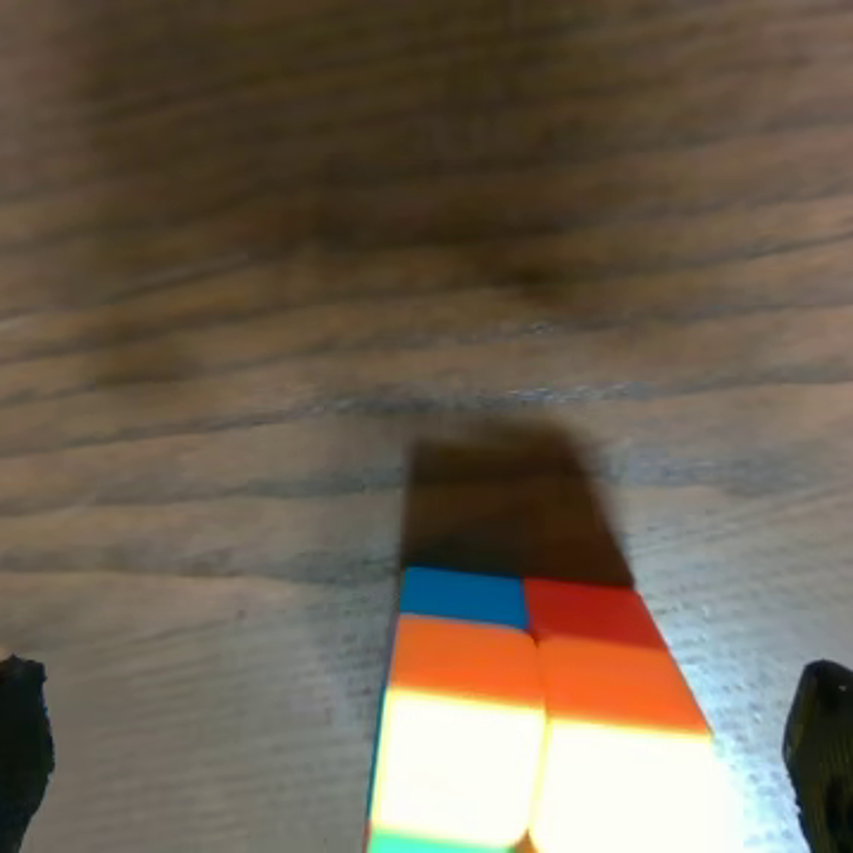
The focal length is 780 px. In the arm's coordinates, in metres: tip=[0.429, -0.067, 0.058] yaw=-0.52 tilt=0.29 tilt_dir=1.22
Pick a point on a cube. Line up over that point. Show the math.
Cube: at (525, 713)
Going straight down, the gripper lands at: (417, 538)
Error right in the image ≈ 0.018 m
Error up in the image ≈ -0.010 m
Image right, in the arm's axes = (cos(yaw), sin(yaw)) = (cos(-0.52), sin(-0.52)) = (0.868, -0.497)
Image up, in the arm's axes = (-sin(yaw), cos(yaw)) = (0.497, 0.868)
Move = error right · image right + error up · image up = 0.018 · (0.868, -0.497) + (-0.010) · (0.497, 0.868) = (0.011, -0.018) m
New position = tip + move = (0.429, -0.067) + (0.011, -0.018) = (0.440, -0.085) m
Length of the move = √(0.011² + (-0.018)²) = 0.021 m
Lined up already (within 0.02 m)? 0.021 ≥ 0.02, so no
